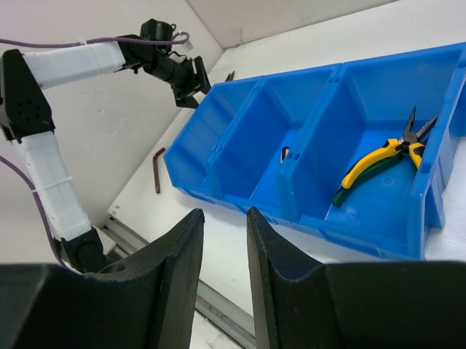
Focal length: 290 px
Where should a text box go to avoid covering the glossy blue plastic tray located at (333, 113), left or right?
left
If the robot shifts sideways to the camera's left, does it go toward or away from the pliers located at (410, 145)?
away from
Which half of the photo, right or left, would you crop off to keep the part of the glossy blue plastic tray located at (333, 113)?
left
